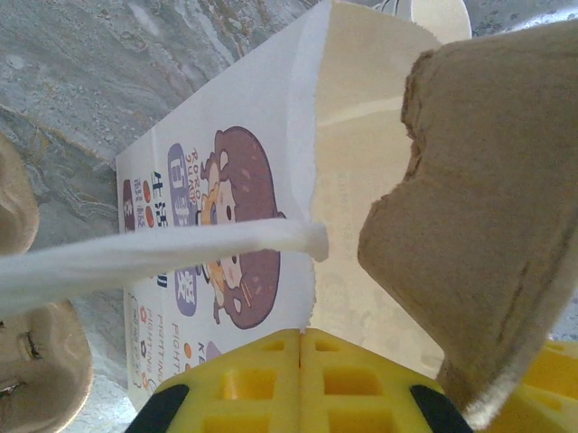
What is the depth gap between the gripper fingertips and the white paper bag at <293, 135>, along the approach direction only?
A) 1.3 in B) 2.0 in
A)
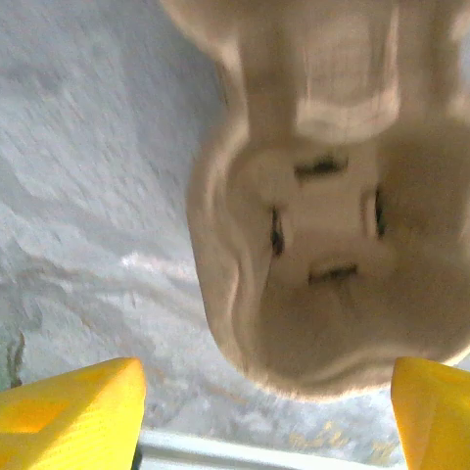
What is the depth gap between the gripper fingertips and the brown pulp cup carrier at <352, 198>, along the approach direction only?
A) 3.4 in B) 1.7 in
A)
